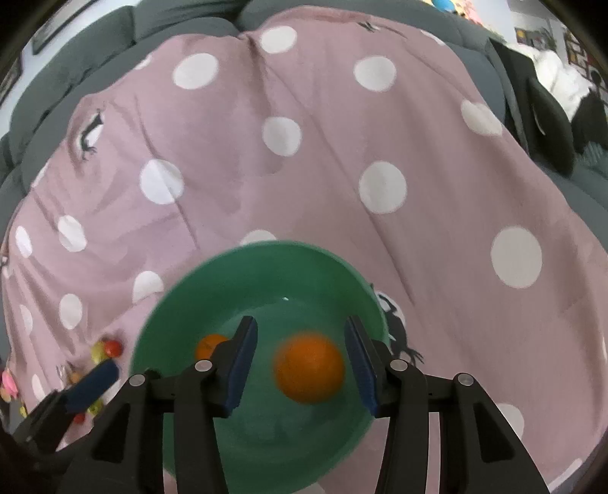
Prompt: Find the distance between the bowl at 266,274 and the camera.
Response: 22.7 centimeters

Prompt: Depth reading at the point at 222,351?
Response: 8.7 centimeters

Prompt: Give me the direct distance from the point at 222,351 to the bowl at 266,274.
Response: 14.2 centimeters

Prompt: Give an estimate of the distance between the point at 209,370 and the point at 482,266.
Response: 26.7 centimeters

